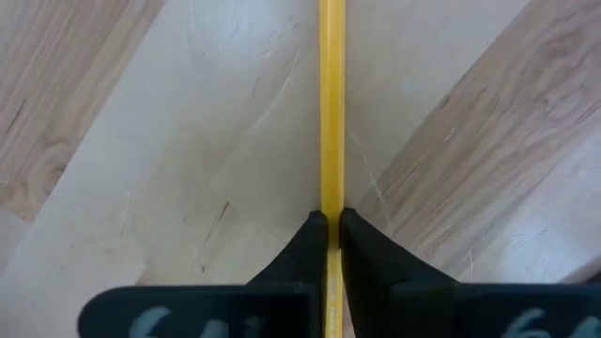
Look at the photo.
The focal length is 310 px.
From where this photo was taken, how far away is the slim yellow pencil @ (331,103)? 10 centimetres
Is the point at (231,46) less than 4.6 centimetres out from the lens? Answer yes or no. No
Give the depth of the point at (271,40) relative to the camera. 10 centimetres
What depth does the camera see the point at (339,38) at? 9 centimetres
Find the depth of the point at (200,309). 4 centimetres
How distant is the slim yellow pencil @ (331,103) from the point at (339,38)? 2 centimetres
